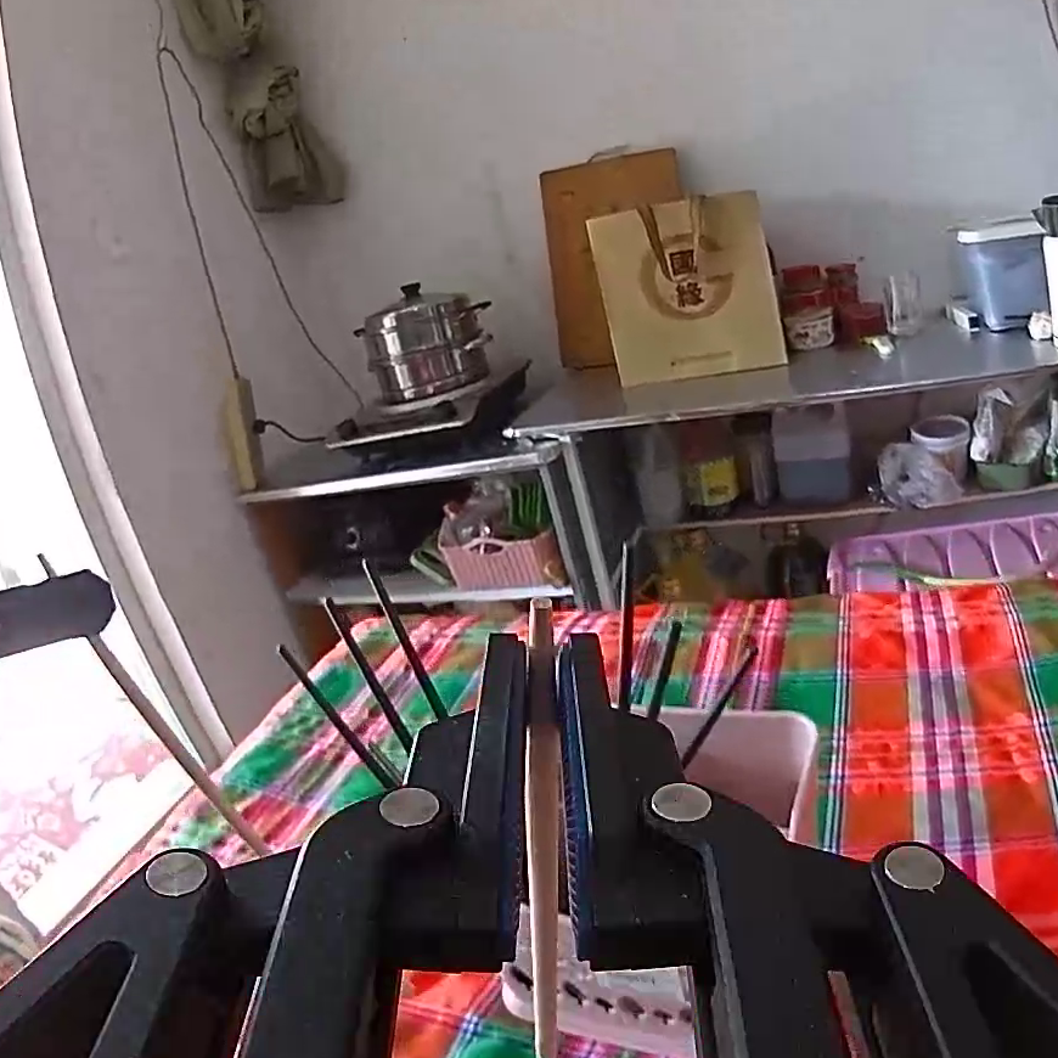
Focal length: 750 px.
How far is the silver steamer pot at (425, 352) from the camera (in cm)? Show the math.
True size ≈ 24.3 cm
Edge pixels: (366, 353), (483, 329)
Size in pixels = √((483 − 366)² + (353 − 329)²) = 119 px
Distance from the camera = focal length × true size ÷ size in pixels = 750 × 24.3 ÷ 119 = 153.2 cm
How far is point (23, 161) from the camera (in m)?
1.070
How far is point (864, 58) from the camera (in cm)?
124.2
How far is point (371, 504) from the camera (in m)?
1.592
